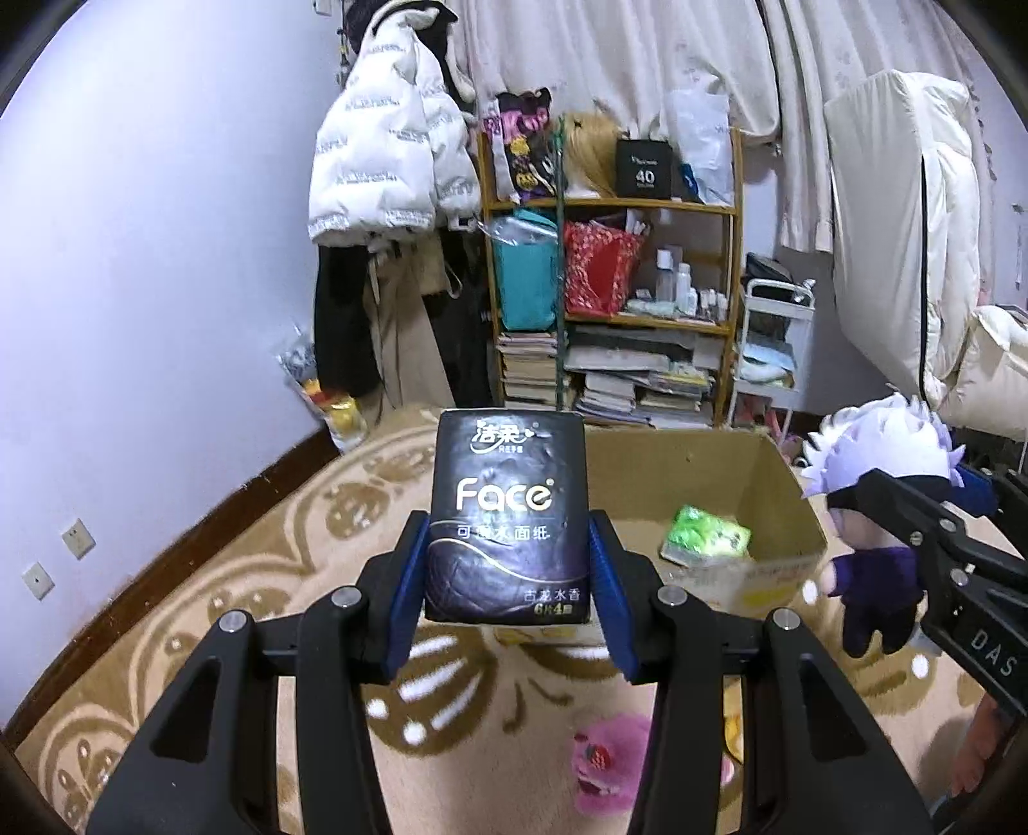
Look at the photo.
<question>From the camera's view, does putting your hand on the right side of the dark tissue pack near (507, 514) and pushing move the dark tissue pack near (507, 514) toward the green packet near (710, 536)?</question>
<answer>no</answer>
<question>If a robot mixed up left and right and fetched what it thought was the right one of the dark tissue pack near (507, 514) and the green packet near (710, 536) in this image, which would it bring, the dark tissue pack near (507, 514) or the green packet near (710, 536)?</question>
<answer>the dark tissue pack</answer>
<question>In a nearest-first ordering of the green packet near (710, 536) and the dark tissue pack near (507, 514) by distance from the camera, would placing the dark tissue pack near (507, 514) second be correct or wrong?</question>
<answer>wrong</answer>
